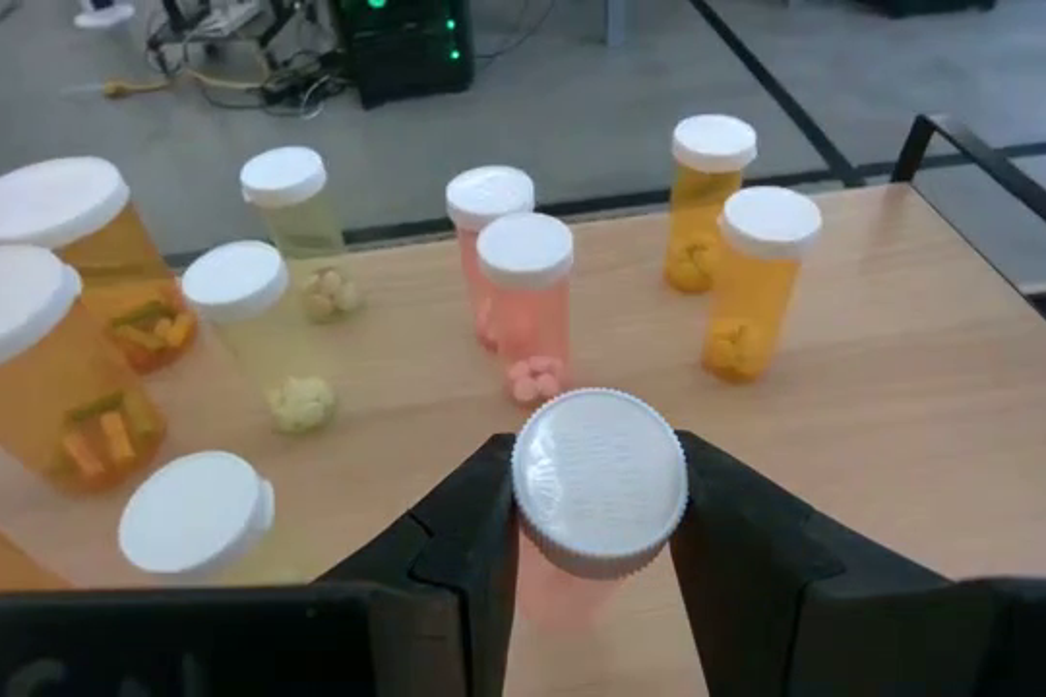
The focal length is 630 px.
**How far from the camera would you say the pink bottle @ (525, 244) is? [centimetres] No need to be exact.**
17 centimetres.

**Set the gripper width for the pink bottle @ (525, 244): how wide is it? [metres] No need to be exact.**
0.02 metres.

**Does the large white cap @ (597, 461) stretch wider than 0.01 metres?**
Yes.

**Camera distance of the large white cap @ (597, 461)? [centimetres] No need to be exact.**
9 centimetres.

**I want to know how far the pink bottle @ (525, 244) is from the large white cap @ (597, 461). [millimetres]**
93 millimetres.

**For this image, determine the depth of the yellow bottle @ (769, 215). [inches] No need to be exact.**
7 inches.

